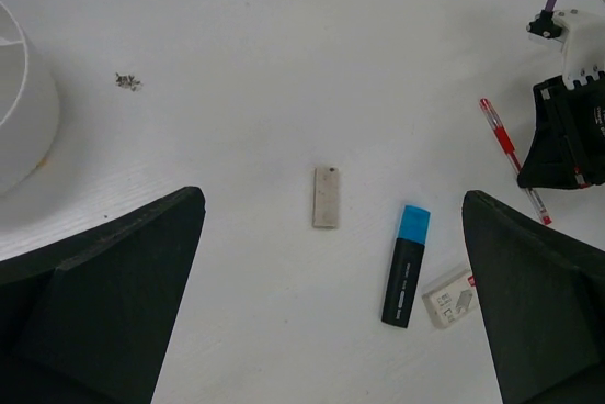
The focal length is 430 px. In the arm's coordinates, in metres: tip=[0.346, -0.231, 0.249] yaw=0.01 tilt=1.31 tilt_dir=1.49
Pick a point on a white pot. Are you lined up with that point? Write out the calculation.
White pot: at (27, 89)
Spot straight below the gripper: (253, 275)
Gap right in the picture ~ -0.157 m
Gap up in the picture ~ 0.094 m
Picture right, in the arm's axes = (cos(yaw), sin(yaw)) = (cos(0.01), sin(0.01)) = (1.000, 0.010)
Picture up, in the arm's axes = (-sin(yaw), cos(yaw)) = (-0.010, 1.000)
Move = gap right * picture right + gap up * picture up = -0.157 * (1.000, 0.010) + 0.094 * (-0.010, 1.000) = (-0.158, 0.092) m
Goal = tip + move = (0.346, -0.231) + (-0.158, 0.092) = (0.188, -0.139) m
Length of the move = sqrt((-0.158)**2 + 0.092**2) = 0.183 m
Lined up (within 0.02 m)? 0.183 >= 0.02, so no
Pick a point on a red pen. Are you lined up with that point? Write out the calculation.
Red pen: at (498, 127)
Spot straight below the gripper: (253, 275)
Gap right in the picture ~ 0.249 m
Gap up in the picture ~ 0.165 m
Picture right, in the arm's axes = (cos(yaw), sin(yaw)) = (cos(0.01), sin(0.01)) = (1.000, 0.010)
Picture up, in the arm's axes = (-sin(yaw), cos(yaw)) = (-0.010, 1.000)
Move = gap right * picture right + gap up * picture up = 0.249 * (1.000, 0.010) + 0.165 * (-0.010, 1.000) = (0.247, 0.167) m
Goal = tip + move = (0.346, -0.231) + (0.247, 0.167) = (0.593, -0.064) m
Length of the move = sqrt(0.247**2 + 0.167**2) = 0.298 m
Lined up (within 0.02 m)? 0.298 >= 0.02, so no
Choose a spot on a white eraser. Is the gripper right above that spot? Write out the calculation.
White eraser: at (324, 213)
Spot straight below the gripper: (253, 275)
Gap right in the picture ~ 0.055 m
Gap up in the picture ~ 0.053 m
Picture right, in the arm's axes = (cos(yaw), sin(yaw)) = (cos(0.01), sin(0.01)) = (1.000, 0.010)
Picture up, in the arm's axes = (-sin(yaw), cos(yaw)) = (-0.010, 1.000)
Move = gap right * picture right + gap up * picture up = 0.055 * (1.000, 0.010) + 0.053 * (-0.010, 1.000) = (0.054, 0.054) m
Goal = tip + move = (0.346, -0.231) + (0.054, 0.054) = (0.400, -0.177) m
Length of the move = sqrt(0.054**2 + 0.054**2) = 0.076 m
Lined up (within 0.02 m)? 0.076 >= 0.02, so no
